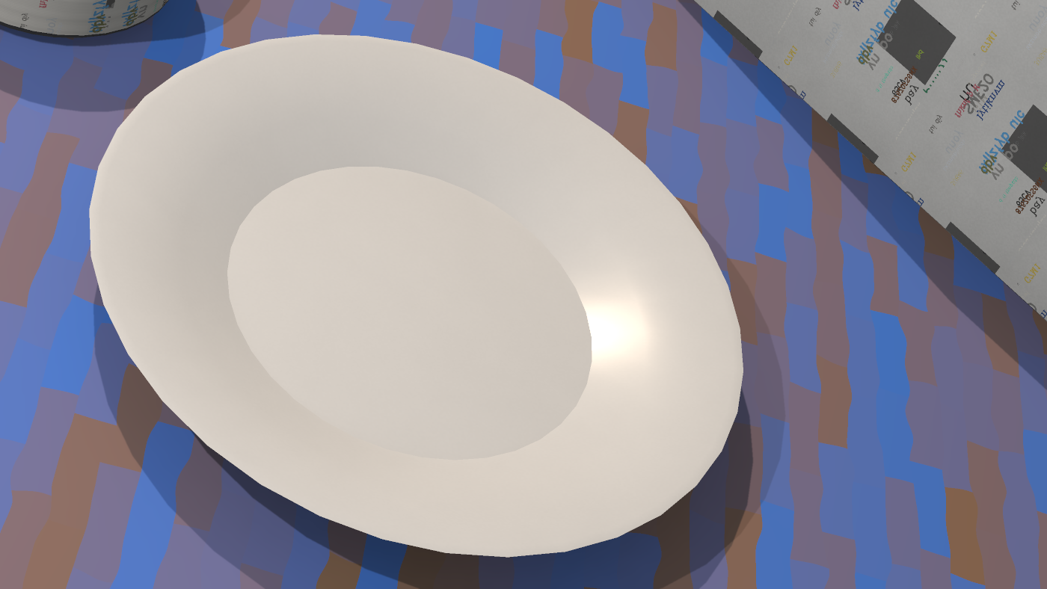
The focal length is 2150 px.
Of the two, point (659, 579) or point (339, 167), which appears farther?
point (339, 167)

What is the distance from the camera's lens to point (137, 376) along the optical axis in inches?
22.56

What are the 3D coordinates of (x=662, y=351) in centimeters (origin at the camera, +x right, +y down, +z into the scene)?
(4.1, 1.7, 63.0)

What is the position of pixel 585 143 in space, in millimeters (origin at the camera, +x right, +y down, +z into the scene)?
(20, -47, 672)

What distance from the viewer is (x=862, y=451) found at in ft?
2.127

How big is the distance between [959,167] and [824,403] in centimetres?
11.2

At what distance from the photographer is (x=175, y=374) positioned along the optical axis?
0.556 meters

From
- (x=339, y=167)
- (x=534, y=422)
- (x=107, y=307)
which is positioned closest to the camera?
(x=107, y=307)

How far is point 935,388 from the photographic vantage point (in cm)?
67.8

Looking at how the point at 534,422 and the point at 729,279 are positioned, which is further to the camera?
the point at 729,279

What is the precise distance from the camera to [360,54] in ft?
2.172

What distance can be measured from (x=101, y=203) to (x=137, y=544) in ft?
0.328

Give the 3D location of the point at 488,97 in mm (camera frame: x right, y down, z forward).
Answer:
(-11, -62, 672)

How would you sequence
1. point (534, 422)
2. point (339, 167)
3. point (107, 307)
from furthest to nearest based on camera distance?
point (339, 167) → point (534, 422) → point (107, 307)

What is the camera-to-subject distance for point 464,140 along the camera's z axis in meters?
0.664

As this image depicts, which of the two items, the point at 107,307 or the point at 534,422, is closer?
the point at 107,307

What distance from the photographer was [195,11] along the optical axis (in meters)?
0.676

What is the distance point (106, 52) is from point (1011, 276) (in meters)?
0.306

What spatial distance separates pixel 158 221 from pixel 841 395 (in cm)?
21.6

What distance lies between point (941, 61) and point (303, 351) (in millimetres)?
247

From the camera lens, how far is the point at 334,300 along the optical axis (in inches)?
24.00

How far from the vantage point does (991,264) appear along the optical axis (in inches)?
28.53

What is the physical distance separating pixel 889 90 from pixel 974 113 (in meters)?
0.033
